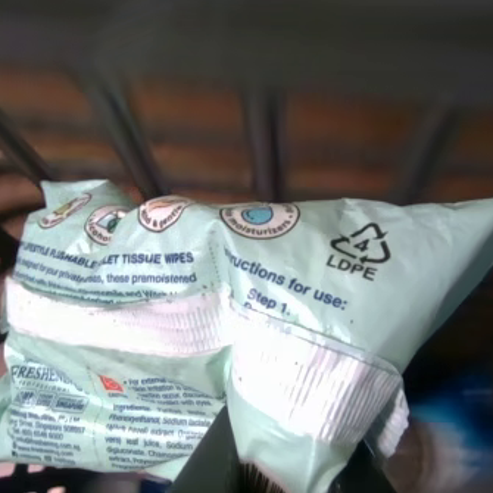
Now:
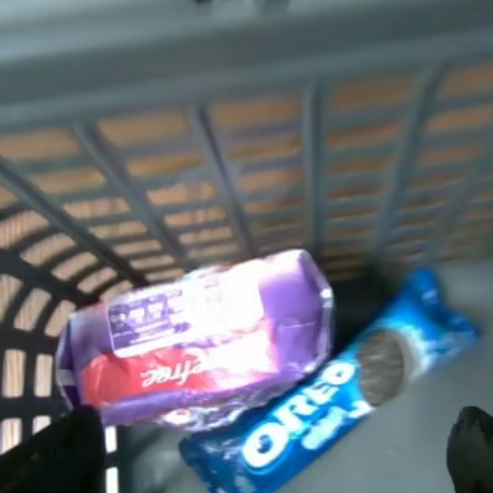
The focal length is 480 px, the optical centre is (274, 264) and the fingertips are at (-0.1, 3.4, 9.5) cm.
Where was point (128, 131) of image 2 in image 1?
[164, 110]
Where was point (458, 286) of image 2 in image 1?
out of view
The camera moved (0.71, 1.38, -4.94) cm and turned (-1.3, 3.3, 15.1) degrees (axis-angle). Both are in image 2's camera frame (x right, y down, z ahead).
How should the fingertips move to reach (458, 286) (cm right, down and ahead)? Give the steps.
Same point in image 1: out of view, so can't triangulate
Depth by eye ≈ 32.9 cm
Right of the camera = (x - centre x) × depth / focal length = (458 - 274) × 32.9 / 480 = 12.6 cm
Down from the camera = (y - centre y) × depth / focal length = (286 - 264) × 32.9 / 480 = 1.5 cm
From the fingertips = (right, down, depth) - fingertips = (12.6, 1.5, 32.9) - (-0.1, 3.4, 9.5) = (12.7, -1.9, 23.4) cm
Between the fingers? no
